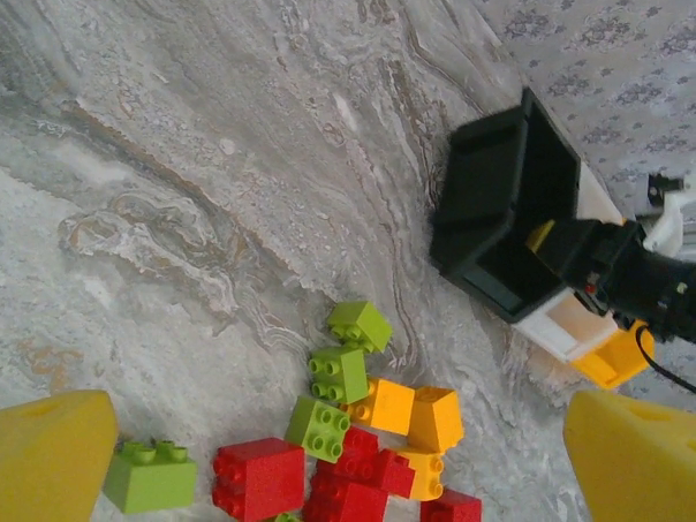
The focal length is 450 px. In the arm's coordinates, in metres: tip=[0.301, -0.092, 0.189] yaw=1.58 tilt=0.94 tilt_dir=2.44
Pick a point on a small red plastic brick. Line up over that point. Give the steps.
Small red plastic brick: pixel (259, 484)
Spot straight below the gripper: (101, 373)
Offset right in the image ≈ 0.075 m
Offset up in the image ≈ -0.058 m
Image right, in the arm's axes = (cos(yaw), sin(yaw)) = (cos(1.58), sin(1.58)) = (-0.009, 1.000)
Image up, in the arm's axes = (-sin(yaw), cos(yaw)) = (-1.000, -0.009)
Move = offset right * image right + offset up * image up = 0.075 * (-0.009, 1.000) + (-0.058) * (-1.000, -0.009) = (0.057, 0.076) m
Goal = tip + move = (0.301, -0.092) + (0.057, 0.076) = (0.358, -0.016) m
Length of the move = sqrt(0.057^2 + 0.076^2) = 0.095 m
Lined up before moving (within 0.02 m)? 0.095 >= 0.02, so no
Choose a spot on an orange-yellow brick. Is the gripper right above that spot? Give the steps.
Orange-yellow brick: pixel (436, 426)
Spot straight below the gripper: (101, 373)
Offset right in the image ≈ 0.230 m
Offset up in the image ≈ -0.046 m
Image right, in the arm's axes = (cos(yaw), sin(yaw)) = (cos(1.58), sin(1.58)) = (-0.009, 1.000)
Image up, in the arm's axes = (-sin(yaw), cos(yaw)) = (-1.000, -0.009)
Move = offset right * image right + offset up * image up = 0.230 * (-0.009, 1.000) + (-0.046) * (-1.000, -0.009) = (0.044, 0.230) m
Goal = tip + move = (0.301, -0.092) + (0.044, 0.230) = (0.345, 0.138) m
Length of the move = sqrt(0.044^2 + 0.230^2) = 0.234 m
Lined up (within 0.02 m)? 0.234 >= 0.02, so no
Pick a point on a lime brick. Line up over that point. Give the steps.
Lime brick: pixel (335, 367)
Spot straight below the gripper: (101, 373)
Offset right in the image ≈ 0.131 m
Offset up in the image ≈ 0.001 m
Image right, in the arm's axes = (cos(yaw), sin(yaw)) = (cos(1.58), sin(1.58)) = (-0.009, 1.000)
Image up, in the arm's axes = (-sin(yaw), cos(yaw)) = (-1.000, -0.009)
Move = offset right * image right + offset up * image up = 0.131 * (-0.009, 1.000) + 0.001 * (-1.000, -0.009) = (-0.002, 0.131) m
Goal = tip + move = (0.301, -0.092) + (-0.002, 0.131) = (0.299, 0.039) m
Length of the move = sqrt((-0.002)^2 + 0.131^2) = 0.131 m
Lined up before moving (within 0.02 m)? 0.131 >= 0.02, so no
